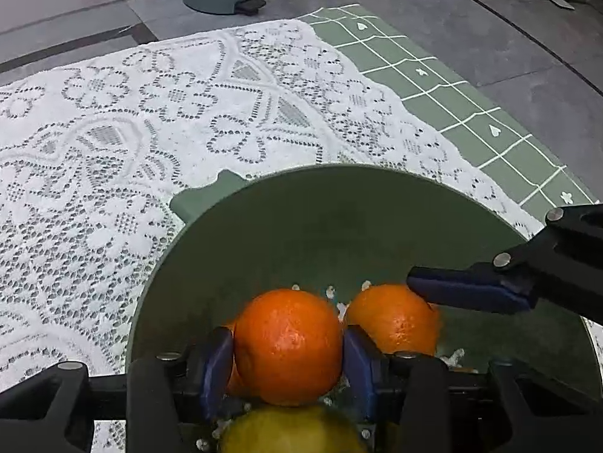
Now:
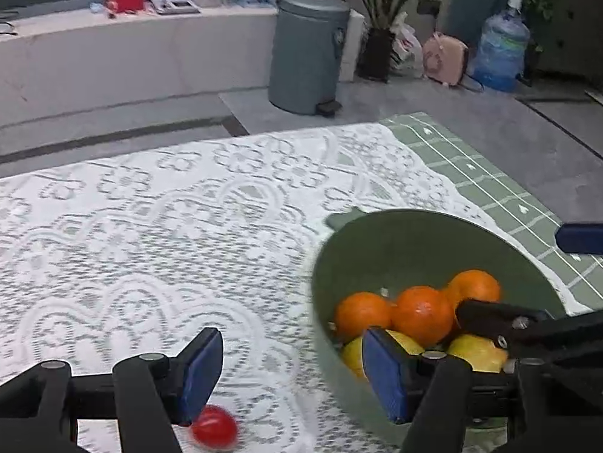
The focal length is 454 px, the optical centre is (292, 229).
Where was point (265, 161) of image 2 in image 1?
[132, 83]
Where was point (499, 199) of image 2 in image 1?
[462, 118]
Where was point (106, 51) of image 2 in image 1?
out of view
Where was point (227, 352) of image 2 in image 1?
hidden
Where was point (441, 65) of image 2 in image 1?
out of view
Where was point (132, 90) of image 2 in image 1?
[30, 9]
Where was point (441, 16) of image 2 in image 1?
out of view
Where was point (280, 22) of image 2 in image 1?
out of view
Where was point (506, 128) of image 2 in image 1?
[452, 22]
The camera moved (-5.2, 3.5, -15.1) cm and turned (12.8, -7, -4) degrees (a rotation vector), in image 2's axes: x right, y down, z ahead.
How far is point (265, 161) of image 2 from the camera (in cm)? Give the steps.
Match in image 1: (132, 83)
Lens distortion: too large to triangulate
Estimated depth ≈ 53.6 cm
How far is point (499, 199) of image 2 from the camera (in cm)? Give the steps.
Match in image 1: (462, 118)
Lens distortion: too large to triangulate
Estimated depth ≈ 55.0 cm
